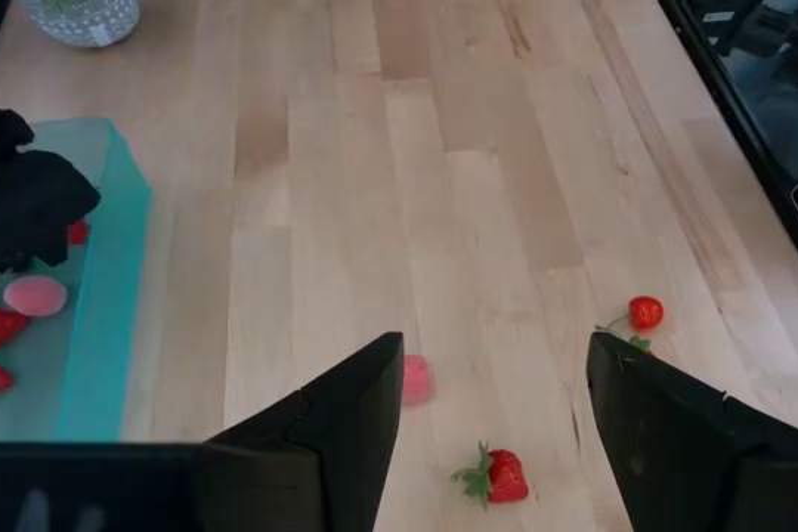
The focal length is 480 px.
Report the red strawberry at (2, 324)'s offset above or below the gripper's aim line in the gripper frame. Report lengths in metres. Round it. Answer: down: 0.09
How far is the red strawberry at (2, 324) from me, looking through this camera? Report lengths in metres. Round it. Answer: 0.33
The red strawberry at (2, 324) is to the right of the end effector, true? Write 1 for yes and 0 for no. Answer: 0
